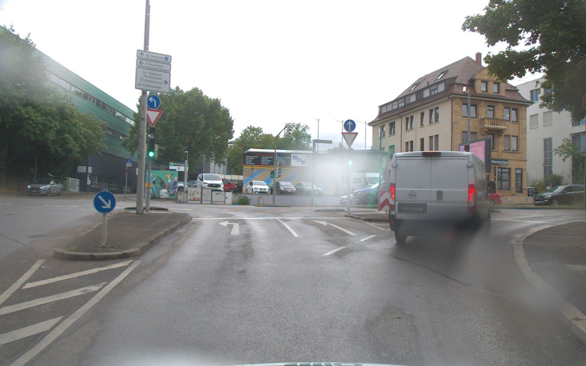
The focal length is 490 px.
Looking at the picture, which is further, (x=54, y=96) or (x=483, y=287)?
(x=54, y=96)

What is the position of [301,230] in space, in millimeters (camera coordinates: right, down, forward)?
(95, 1389, 14118)

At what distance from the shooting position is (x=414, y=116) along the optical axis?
207 feet

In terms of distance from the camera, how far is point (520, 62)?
14.2 metres

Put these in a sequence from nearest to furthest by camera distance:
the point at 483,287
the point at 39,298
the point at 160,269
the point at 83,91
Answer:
the point at 39,298 → the point at 483,287 → the point at 160,269 → the point at 83,91

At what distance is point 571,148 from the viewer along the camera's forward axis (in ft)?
194

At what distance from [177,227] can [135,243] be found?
446 centimetres

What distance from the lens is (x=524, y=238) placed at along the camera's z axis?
12.6 meters

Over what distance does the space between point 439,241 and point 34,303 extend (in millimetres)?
8362

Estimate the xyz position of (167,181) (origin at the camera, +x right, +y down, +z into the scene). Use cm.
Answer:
(-1282, 10, 4858)

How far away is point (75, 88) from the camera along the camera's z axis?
71.9m

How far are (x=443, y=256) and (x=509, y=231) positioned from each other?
5.71 metres

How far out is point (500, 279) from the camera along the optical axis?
7831 mm

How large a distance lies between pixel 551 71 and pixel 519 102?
156 feet

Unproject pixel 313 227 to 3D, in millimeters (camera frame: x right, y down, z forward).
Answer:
(507, 1427, 15604)

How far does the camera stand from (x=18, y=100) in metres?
45.5

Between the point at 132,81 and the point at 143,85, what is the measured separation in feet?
1.36

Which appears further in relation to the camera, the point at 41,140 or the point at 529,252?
the point at 41,140

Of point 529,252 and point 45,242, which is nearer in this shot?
point 529,252

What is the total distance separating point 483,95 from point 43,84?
4856 cm

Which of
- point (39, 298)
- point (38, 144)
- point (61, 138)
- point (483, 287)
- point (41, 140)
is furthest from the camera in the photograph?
point (38, 144)

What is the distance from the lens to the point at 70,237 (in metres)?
11.6

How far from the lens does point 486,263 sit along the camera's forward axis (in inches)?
365
